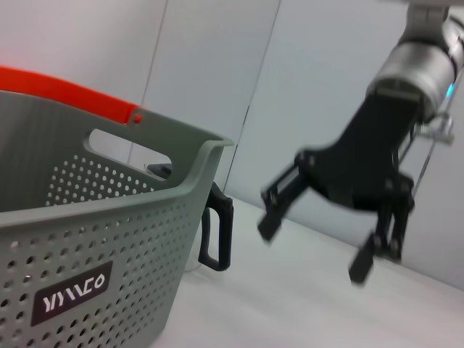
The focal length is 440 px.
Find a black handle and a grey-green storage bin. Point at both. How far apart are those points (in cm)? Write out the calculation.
Black handle: at (218, 202), depth ≈ 51.8 cm
Grey-green storage bin: at (92, 264), depth ≈ 25.8 cm
Difference across the image ≈ 7.1 cm
Depth difference = 51.8 - 25.8 = 26.0 cm
Total distance = sqrt(difference across the image^2 + depth difference^2) = sqrt(7.1^2 + 26.0^2) = 27.0 cm
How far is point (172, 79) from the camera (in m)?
0.706
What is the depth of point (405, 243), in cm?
84.8
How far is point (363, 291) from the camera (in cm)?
66.3
